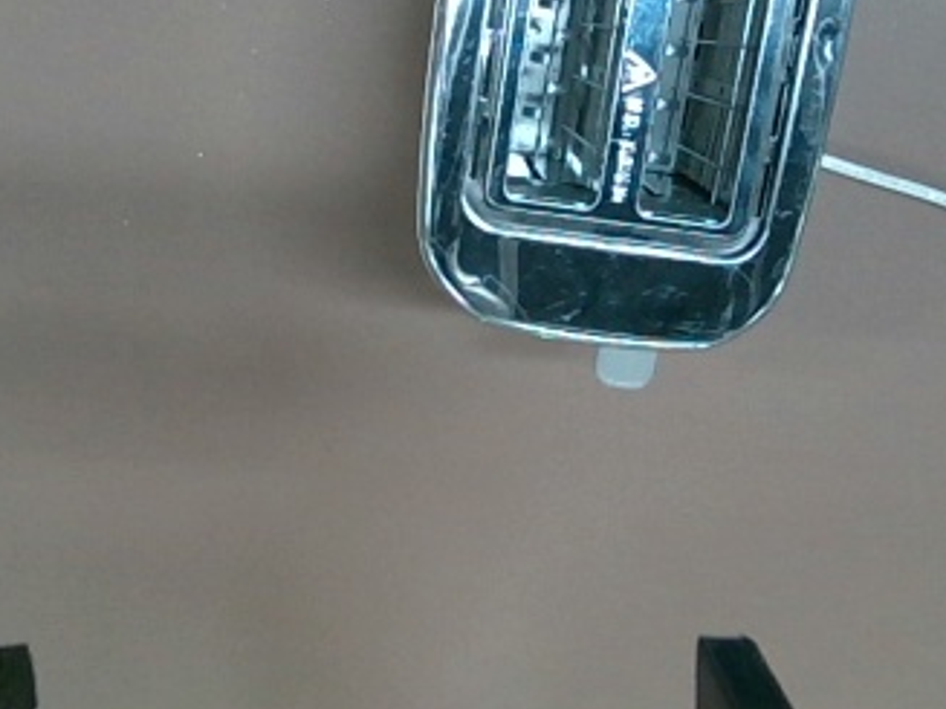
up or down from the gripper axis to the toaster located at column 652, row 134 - up
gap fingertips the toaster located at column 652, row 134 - 30 cm
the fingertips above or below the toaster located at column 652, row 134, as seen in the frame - below
